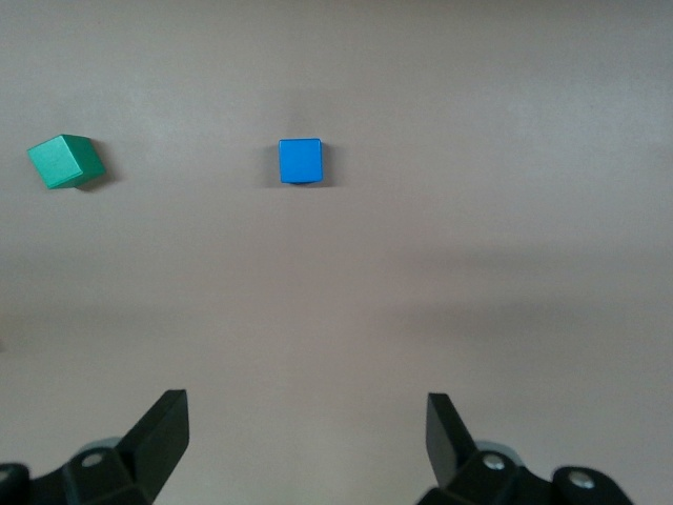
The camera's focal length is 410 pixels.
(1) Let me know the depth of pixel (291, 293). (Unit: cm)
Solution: It's 56.0 centimetres away.
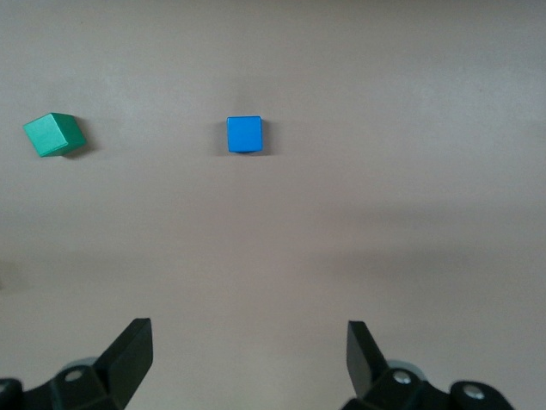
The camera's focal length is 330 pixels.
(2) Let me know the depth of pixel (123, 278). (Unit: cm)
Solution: It's 57.5 centimetres away.
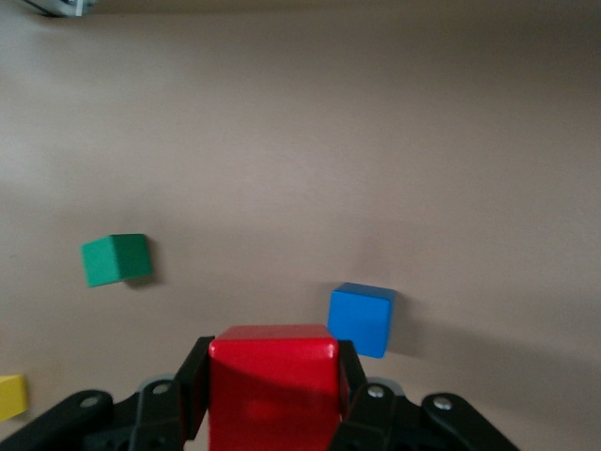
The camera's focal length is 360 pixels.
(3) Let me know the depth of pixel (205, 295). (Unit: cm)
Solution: It's 40.5 centimetres away.
